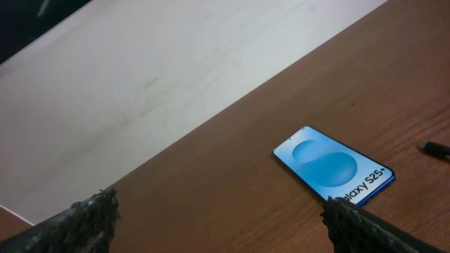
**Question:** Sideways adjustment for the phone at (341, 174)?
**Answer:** Laterally, the phone at (341, 174) lies away from the gripper tips by 0.139 metres right.

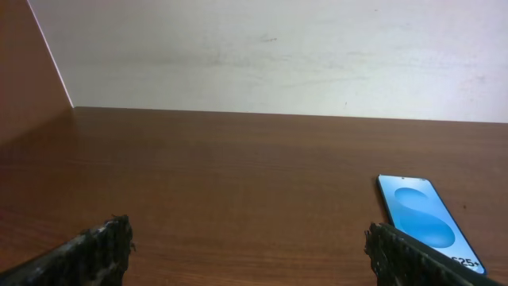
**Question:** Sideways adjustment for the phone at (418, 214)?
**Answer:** Laterally, the phone at (418, 214) lies away from the gripper tips by 0.209 metres right.

